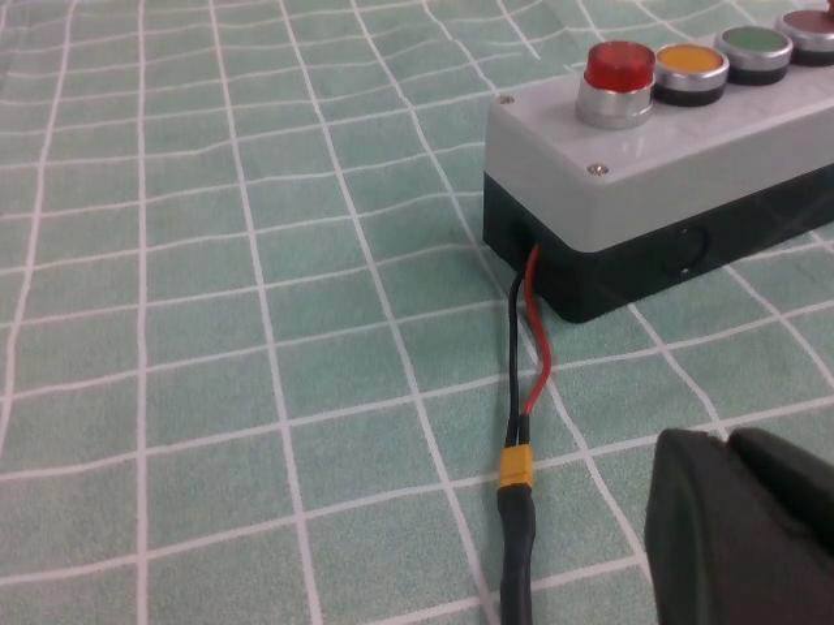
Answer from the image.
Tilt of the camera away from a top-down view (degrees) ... 47 deg
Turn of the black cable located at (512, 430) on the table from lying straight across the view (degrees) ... 83 deg
